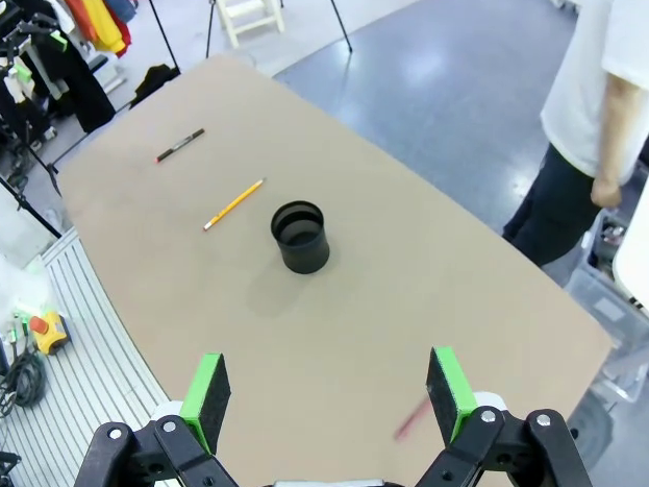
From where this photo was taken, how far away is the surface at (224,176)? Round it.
30 inches
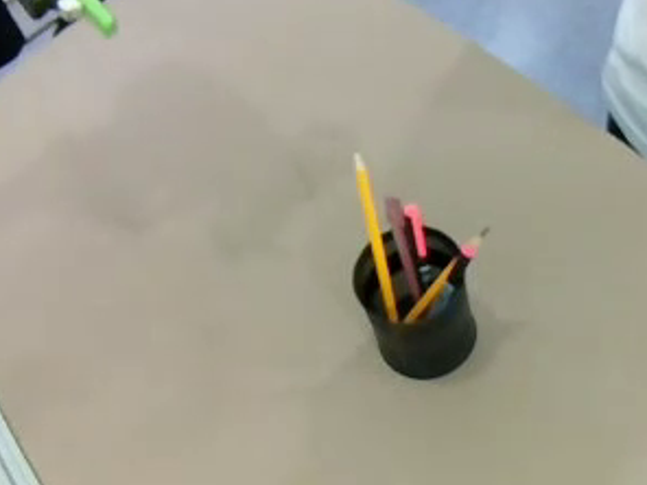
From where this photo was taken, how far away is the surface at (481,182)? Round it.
28 inches
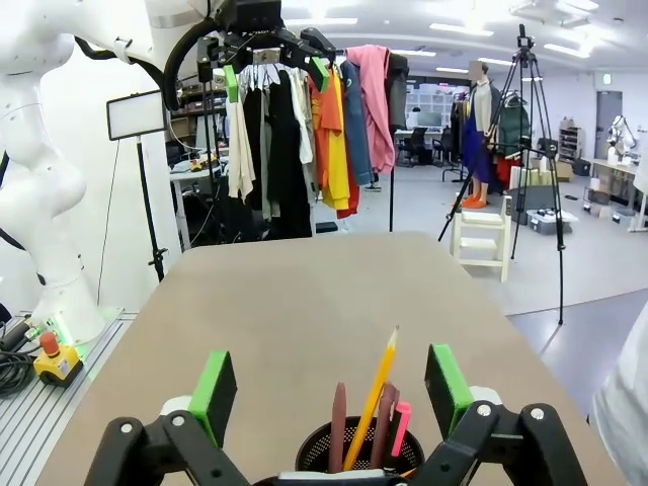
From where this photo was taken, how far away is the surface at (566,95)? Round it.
209 inches
